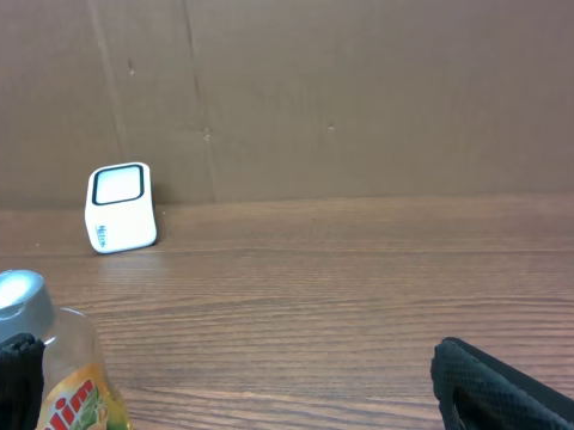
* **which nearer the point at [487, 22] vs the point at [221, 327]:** point at [221, 327]
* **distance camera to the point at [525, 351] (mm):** 335
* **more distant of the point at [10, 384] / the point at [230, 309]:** point at [230, 309]
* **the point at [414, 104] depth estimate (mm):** 568
